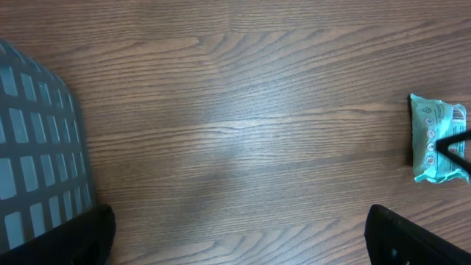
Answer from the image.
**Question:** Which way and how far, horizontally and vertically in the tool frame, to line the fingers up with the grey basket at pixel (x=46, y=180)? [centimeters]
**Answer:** 15.8 to the left, then 5.1 down

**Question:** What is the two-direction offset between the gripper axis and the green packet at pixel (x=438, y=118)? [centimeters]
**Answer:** 28.7 to the right, then 5.6 down

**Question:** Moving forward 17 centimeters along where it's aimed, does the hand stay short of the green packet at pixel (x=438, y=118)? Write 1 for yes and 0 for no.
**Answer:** 1

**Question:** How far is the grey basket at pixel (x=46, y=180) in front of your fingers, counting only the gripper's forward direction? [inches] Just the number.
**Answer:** 3.5

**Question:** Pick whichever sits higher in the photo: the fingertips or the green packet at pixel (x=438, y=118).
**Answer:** the green packet at pixel (x=438, y=118)

